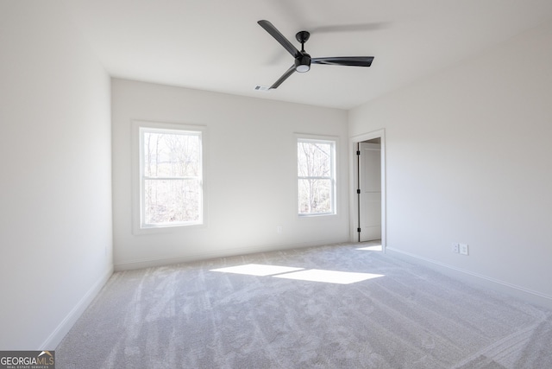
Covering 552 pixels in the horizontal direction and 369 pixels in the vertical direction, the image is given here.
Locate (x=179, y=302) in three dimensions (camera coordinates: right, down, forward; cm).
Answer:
(-99, 121, 250)

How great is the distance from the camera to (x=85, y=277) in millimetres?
2404

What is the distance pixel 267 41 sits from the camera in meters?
2.58

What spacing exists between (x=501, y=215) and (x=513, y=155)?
650mm

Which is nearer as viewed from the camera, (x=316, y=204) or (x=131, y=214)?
(x=131, y=214)

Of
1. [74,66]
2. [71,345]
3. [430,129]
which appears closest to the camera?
[71,345]

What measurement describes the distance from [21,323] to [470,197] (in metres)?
4.21

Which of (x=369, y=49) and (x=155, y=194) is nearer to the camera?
(x=369, y=49)

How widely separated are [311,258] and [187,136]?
2.79 meters

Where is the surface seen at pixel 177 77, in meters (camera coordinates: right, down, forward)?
(-1.39, -1.51, 3.42)

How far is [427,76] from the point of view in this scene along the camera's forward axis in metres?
3.42

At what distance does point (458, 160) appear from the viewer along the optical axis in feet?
10.1

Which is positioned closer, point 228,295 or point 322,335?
point 322,335

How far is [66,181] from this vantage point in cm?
204

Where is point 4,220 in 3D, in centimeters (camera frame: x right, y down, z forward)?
(-148, 20, 132)

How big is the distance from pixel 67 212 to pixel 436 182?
13.7 feet

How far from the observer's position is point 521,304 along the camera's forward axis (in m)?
2.39

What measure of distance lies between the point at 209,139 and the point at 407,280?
11.3 ft

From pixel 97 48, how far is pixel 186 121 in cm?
135

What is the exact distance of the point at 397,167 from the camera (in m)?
3.96

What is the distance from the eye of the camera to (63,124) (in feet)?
6.54

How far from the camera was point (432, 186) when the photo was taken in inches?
134

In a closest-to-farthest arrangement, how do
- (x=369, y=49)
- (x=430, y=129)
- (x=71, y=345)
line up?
(x=71, y=345), (x=369, y=49), (x=430, y=129)
